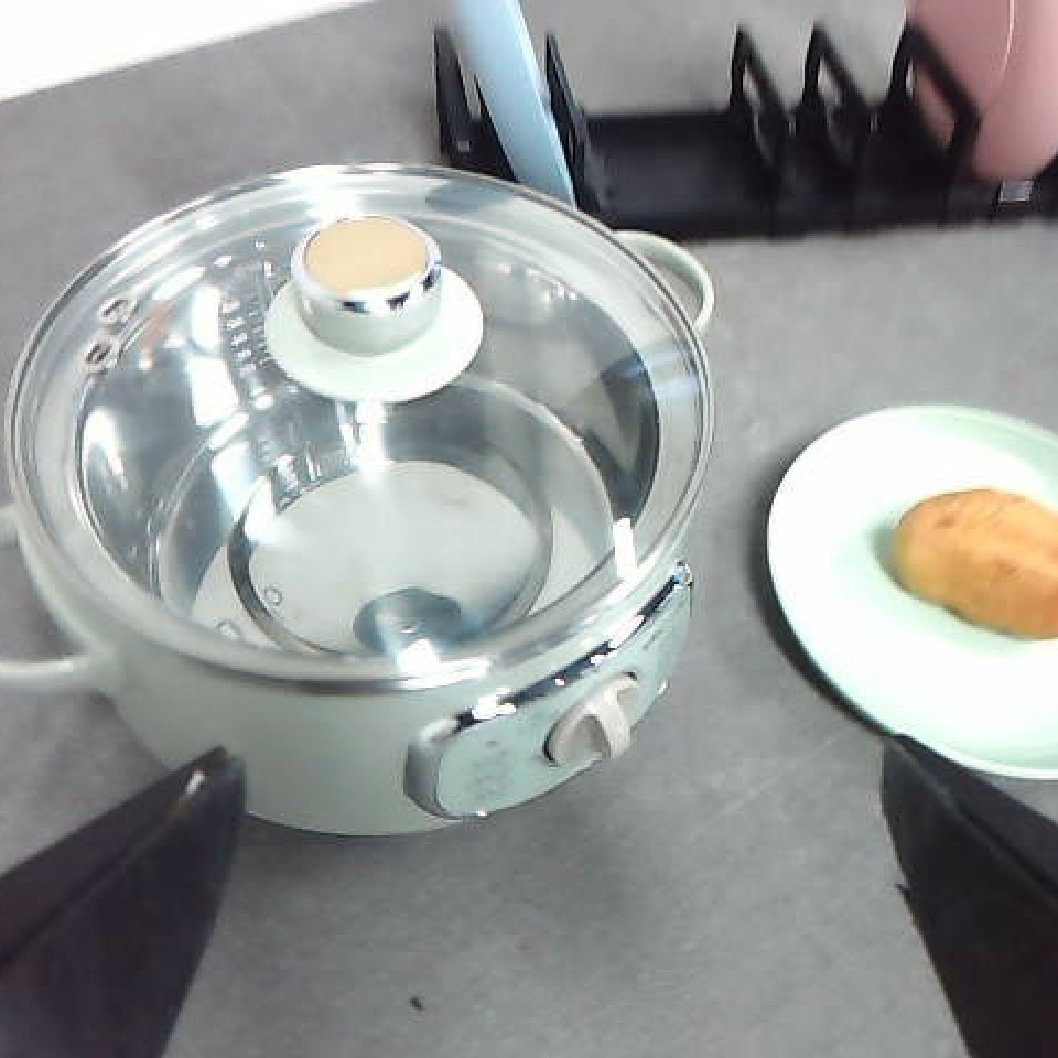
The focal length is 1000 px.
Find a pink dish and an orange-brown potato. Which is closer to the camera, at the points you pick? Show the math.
Pink dish: at (1012, 76), depth ≈ 56.3 cm
Orange-brown potato: at (1006, 563), depth ≈ 43.9 cm
Depths: 43.9 < 56.3
Closer to the camera: orange-brown potato
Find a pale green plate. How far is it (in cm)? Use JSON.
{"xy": [847, 583], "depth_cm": 48.8}
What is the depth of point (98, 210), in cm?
61.4
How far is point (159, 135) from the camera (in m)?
0.662
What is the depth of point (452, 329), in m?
0.324
